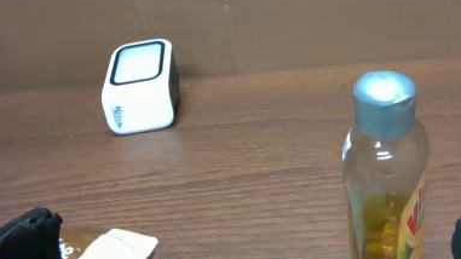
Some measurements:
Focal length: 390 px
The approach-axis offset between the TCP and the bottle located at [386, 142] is 3.8 inches.
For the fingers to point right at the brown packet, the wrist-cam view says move down.
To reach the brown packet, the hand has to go left.
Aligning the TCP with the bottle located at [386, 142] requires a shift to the right.
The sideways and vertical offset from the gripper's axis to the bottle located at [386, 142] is 2.3 inches to the right and 1.4 inches down.
